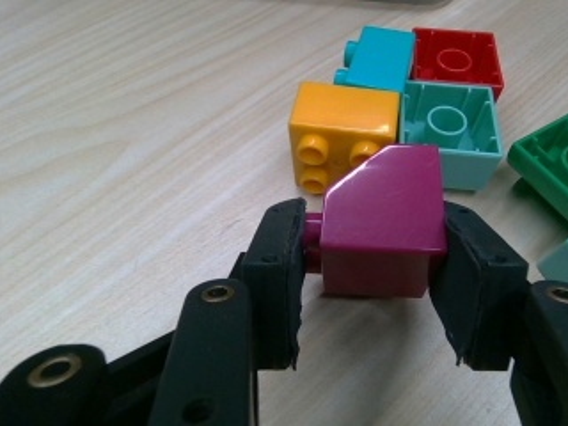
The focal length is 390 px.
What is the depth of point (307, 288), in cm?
12.0
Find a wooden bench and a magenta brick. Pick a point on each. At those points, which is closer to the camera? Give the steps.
Wooden bench: pixel (119, 116), depth ≈ 15.8 cm
Magenta brick: pixel (380, 224), depth ≈ 8.7 cm
Comparison: 8.7 < 15.8
Closer to the camera: magenta brick
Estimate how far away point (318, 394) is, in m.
0.10
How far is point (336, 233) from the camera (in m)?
0.09
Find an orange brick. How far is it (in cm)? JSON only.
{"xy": [339, 130], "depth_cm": 11.3}
